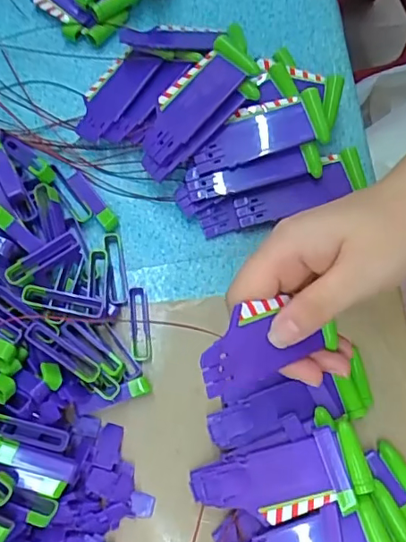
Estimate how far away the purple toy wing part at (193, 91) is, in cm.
34.4
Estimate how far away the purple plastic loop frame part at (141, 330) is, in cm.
33.2
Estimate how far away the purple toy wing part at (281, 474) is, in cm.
29.6
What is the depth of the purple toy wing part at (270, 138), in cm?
34.7
